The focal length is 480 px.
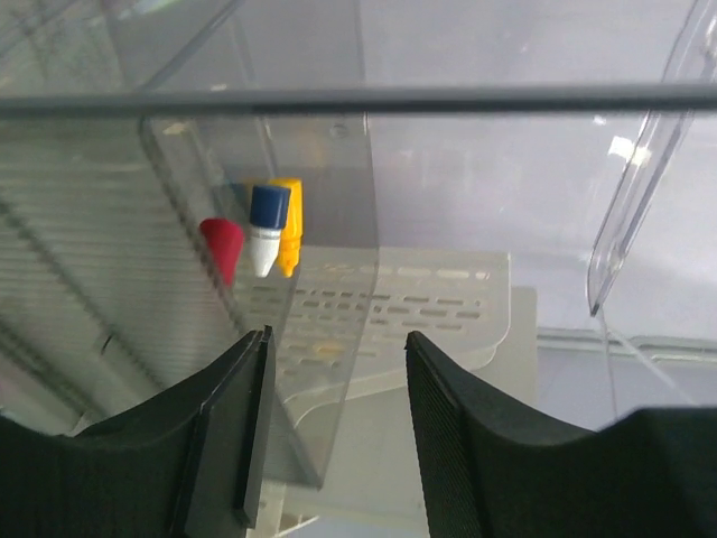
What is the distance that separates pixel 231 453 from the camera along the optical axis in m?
0.09

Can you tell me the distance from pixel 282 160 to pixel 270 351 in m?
0.21

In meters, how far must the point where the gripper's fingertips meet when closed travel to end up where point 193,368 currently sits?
0.06

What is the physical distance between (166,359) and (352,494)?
339 millimetres

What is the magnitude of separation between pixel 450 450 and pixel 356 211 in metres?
0.28

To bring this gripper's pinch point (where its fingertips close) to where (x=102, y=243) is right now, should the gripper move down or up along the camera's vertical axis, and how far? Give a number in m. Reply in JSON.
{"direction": "up", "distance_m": 0.027}

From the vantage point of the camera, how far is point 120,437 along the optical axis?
0.06 m

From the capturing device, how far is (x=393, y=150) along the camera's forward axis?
1.474ft

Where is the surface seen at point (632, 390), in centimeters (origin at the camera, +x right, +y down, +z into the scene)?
(41.4, 18.4, 73.5)

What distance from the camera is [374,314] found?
397 mm

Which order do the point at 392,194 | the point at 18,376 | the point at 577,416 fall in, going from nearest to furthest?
the point at 18,376
the point at 392,194
the point at 577,416

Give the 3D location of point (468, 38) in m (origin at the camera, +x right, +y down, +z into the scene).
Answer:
(0.079, -0.165, 0.347)

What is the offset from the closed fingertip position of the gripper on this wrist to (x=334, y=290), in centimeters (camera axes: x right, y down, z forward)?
(-1.2, -0.4, 21.4)

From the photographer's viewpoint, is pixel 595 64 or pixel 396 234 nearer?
pixel 595 64

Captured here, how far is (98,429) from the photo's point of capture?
7.0 cm

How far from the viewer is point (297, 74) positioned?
0.876 feet

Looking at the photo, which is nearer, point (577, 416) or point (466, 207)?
point (466, 207)

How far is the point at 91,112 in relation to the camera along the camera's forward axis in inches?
3.46

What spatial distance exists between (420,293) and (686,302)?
0.45 meters

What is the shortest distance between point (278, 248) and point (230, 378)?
0.602 feet

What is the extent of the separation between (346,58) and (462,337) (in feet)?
0.75

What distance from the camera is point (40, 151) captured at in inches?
3.95

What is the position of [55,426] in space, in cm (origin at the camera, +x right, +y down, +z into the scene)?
(-14.1, 7.3, 21.7)

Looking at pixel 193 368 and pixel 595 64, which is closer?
pixel 193 368

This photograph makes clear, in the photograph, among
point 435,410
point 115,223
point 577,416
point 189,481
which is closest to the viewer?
point 189,481

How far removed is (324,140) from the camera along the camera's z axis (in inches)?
11.85

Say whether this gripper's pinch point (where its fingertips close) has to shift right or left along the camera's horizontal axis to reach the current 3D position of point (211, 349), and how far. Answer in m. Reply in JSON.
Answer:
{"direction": "left", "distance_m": 0.043}
